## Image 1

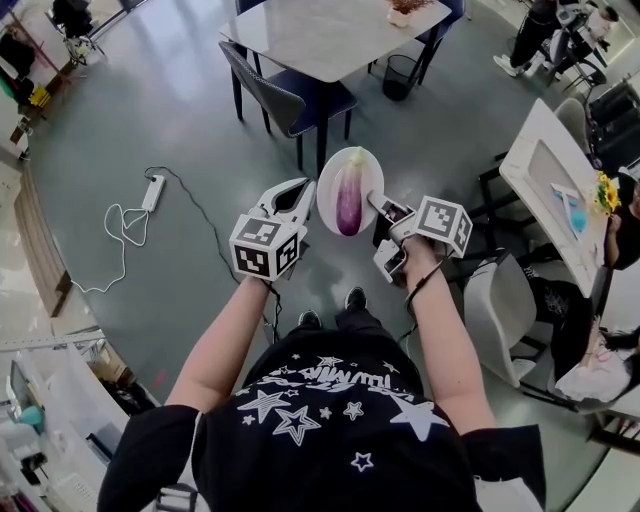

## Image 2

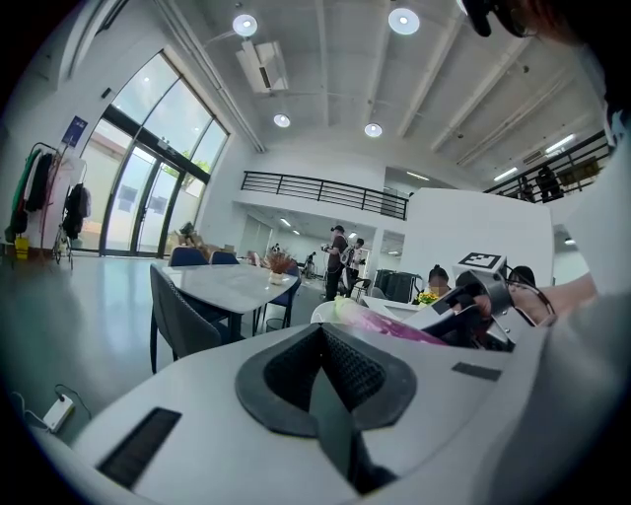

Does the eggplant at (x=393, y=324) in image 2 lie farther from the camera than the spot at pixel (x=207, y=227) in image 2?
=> no
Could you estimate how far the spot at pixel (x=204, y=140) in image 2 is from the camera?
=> about 322cm
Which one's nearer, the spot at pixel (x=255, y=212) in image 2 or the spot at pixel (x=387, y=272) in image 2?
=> the spot at pixel (x=387, y=272) in image 2
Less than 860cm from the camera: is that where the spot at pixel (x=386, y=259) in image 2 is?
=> yes
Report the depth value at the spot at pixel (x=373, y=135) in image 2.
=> about 375cm
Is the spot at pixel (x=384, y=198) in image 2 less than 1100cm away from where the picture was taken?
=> yes
